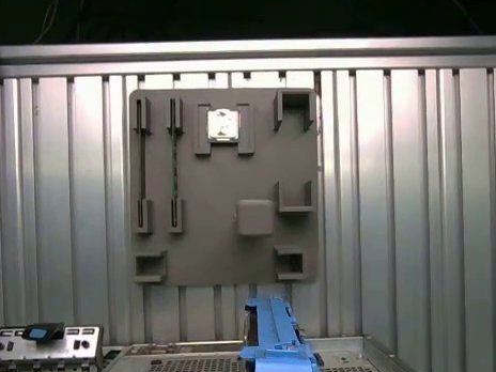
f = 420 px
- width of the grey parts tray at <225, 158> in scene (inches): 7.9
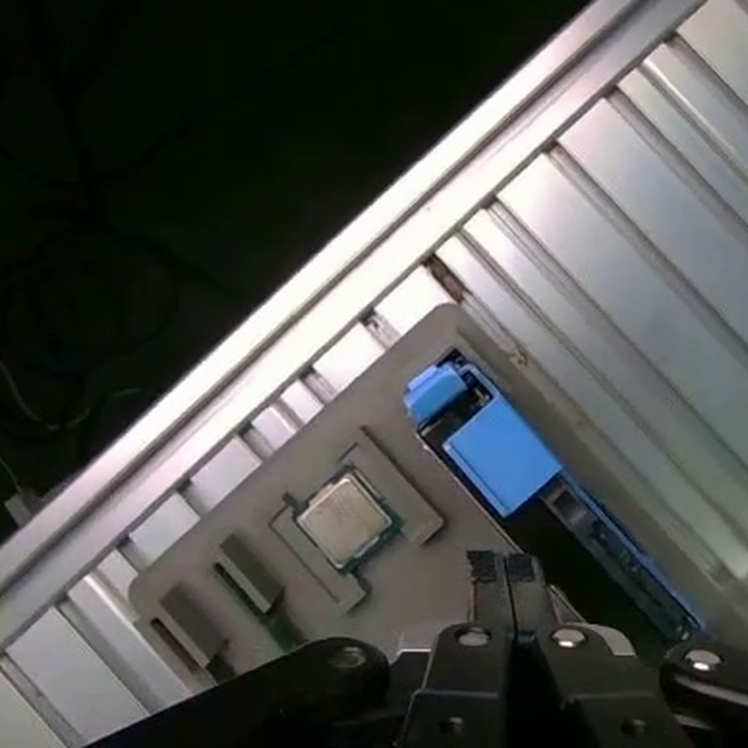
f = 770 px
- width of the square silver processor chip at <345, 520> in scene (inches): 1.3
